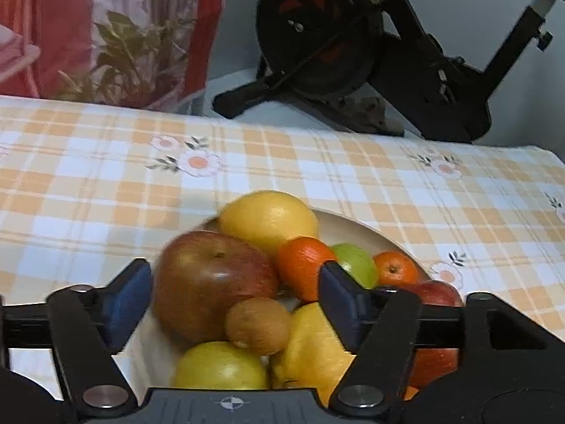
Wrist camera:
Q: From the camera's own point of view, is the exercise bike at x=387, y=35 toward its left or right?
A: right
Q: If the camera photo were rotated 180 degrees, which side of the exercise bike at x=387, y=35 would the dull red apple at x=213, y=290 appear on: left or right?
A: right
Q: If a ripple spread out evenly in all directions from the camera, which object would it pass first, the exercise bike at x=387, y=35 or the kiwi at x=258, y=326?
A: the kiwi
